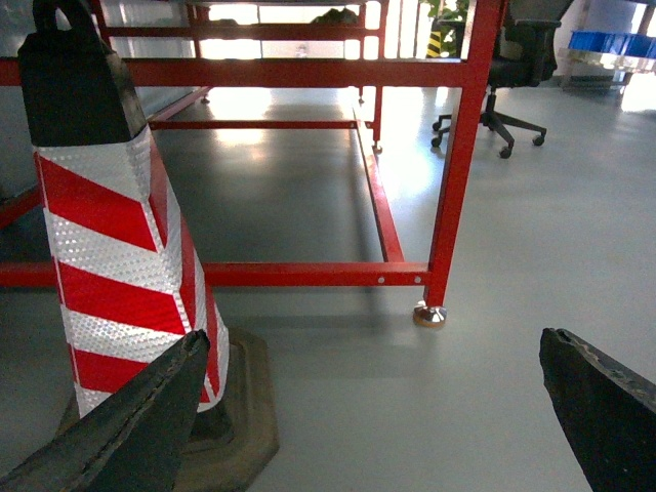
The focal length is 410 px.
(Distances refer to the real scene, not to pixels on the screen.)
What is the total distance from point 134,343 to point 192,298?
0.10 metres

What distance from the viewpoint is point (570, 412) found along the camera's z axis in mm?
89

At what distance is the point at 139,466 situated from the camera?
0.231 feet

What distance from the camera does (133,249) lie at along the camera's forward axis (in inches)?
20.36

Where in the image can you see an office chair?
(502,82)

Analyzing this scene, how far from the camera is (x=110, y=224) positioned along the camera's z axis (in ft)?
1.64

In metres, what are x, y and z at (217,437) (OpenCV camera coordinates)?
(-0.194, 0.302, 0.672)

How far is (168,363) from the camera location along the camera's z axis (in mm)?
82

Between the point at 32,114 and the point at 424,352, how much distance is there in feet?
2.56

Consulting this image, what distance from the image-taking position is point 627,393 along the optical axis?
77mm

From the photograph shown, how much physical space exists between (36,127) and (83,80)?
7.5 centimetres

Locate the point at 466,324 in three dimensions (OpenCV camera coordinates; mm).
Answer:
(310, 166, 970)

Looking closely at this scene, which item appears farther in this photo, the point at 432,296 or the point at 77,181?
the point at 432,296

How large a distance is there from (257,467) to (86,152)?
20.50 inches

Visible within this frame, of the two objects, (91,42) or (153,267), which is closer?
(91,42)

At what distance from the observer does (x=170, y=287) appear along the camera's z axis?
550 millimetres

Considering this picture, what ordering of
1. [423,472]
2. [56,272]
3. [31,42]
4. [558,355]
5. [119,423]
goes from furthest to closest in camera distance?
[423,472] > [56,272] > [31,42] > [558,355] > [119,423]

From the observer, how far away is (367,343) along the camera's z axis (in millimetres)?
918
